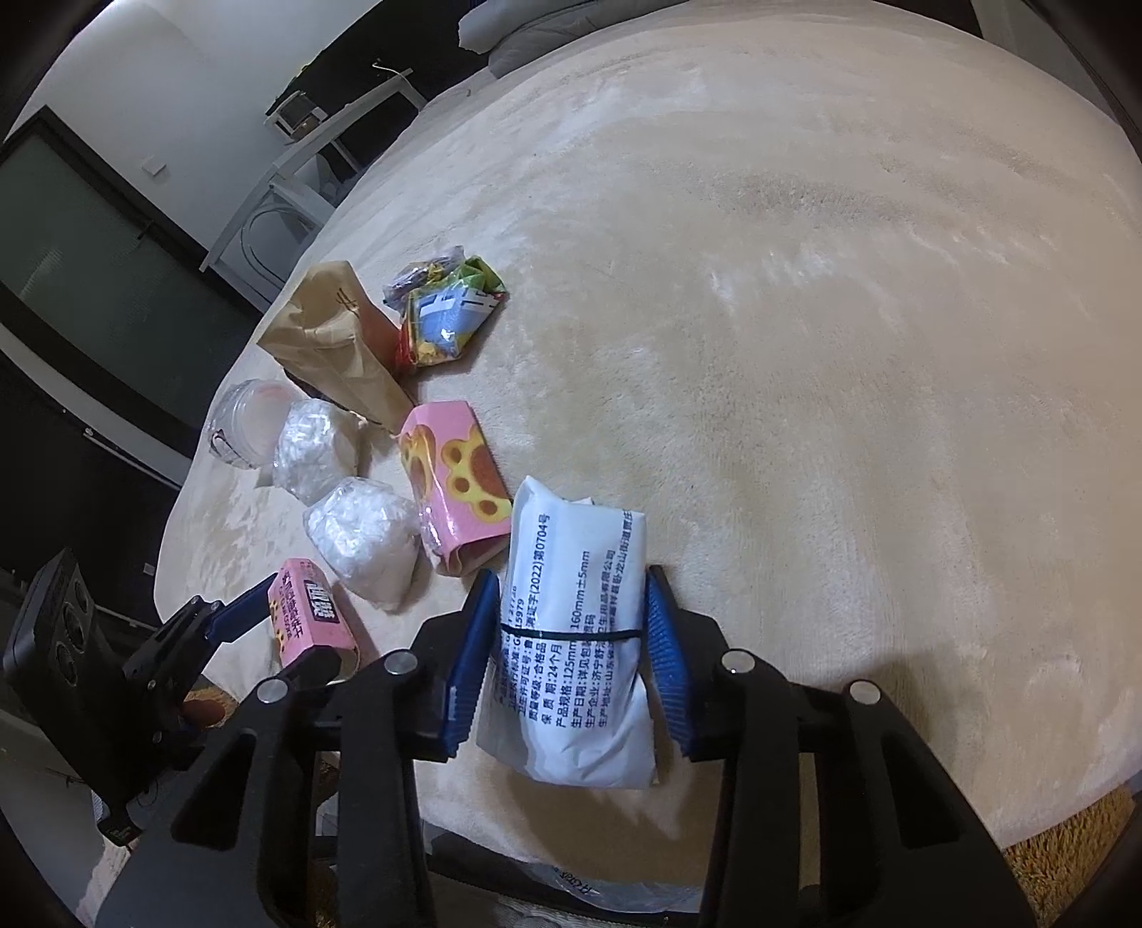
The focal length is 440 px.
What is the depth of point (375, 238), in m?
0.40
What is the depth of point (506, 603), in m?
0.10
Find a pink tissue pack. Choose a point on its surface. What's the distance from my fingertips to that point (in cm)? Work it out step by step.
Where the fingertips would meet: pixel (568, 595), depth ≈ 12.9 cm
Pink tissue pack: pixel (457, 485), depth ≈ 15.4 cm
Forward = object depth − fingertip depth = 15.4 − 12.9 = 2.5 cm
Right of the fingertips ≈ -3.9 cm
Down from the fingertips ≈ -3.3 cm
Total distance = √(forward² + right² + down²) = √(2.5² + (-3.9)² + (-3.3)²) = 5.7 cm
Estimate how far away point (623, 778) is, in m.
0.09
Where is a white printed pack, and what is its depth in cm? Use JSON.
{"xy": [564, 713], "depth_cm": 9.0}
